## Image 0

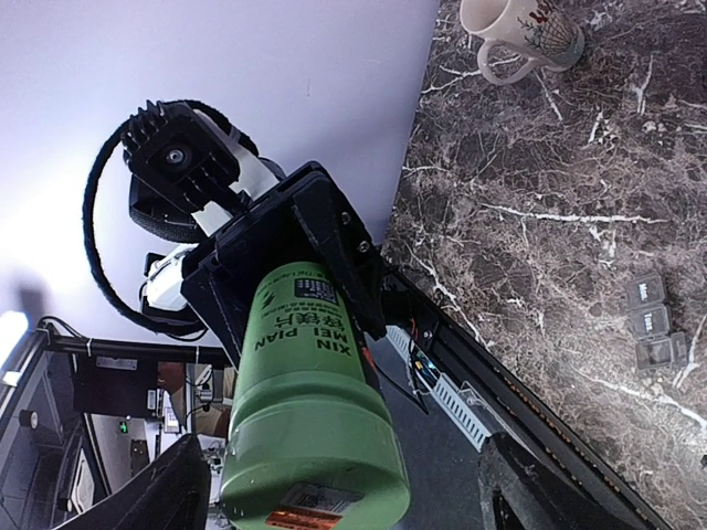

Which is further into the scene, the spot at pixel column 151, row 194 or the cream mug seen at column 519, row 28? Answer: cream mug seen at column 519, row 28
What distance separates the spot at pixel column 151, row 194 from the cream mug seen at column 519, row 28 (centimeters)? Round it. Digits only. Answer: 38
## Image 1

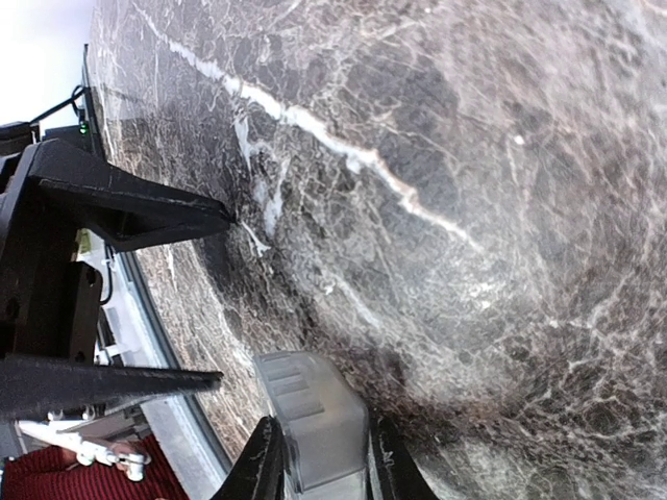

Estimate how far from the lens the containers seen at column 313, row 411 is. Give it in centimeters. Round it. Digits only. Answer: 8
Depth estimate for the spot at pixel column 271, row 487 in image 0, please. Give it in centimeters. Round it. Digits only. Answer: 8
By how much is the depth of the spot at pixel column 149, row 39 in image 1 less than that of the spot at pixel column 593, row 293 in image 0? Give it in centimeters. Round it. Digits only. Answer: 17
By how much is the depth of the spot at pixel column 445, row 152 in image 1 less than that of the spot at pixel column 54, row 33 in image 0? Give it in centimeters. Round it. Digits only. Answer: 40
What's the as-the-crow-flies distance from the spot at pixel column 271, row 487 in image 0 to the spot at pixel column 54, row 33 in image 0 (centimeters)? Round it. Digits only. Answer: 81
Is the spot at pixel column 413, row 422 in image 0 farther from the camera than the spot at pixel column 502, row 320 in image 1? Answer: yep
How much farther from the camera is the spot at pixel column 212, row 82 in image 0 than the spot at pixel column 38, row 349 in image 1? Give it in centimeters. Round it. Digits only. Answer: 51
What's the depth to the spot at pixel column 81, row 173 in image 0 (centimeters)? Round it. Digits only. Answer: 59
